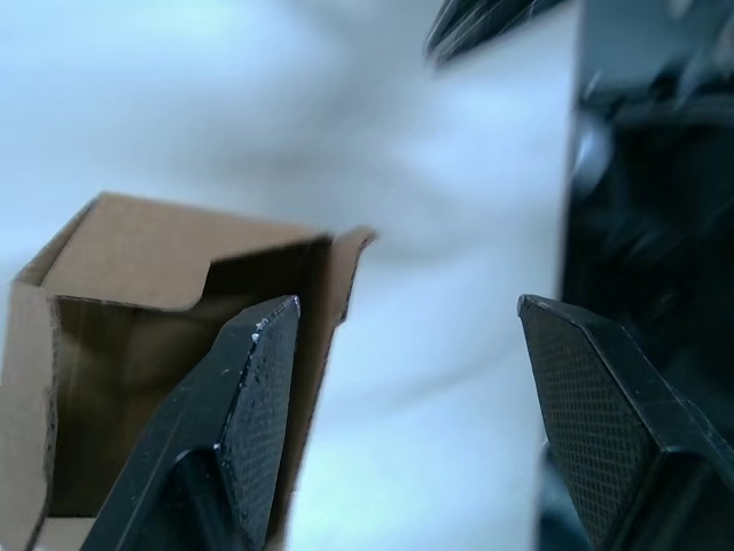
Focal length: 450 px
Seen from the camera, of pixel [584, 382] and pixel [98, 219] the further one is pixel [98, 219].
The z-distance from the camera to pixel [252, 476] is 6.7 centimetres.
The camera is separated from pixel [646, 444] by 5.7 centimetres.
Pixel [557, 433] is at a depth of 8.2 centimetres.
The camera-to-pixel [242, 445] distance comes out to 6.3 centimetres.
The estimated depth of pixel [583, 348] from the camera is 7.2 centimetres.
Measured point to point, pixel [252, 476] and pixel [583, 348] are 5.5 centimetres apart.
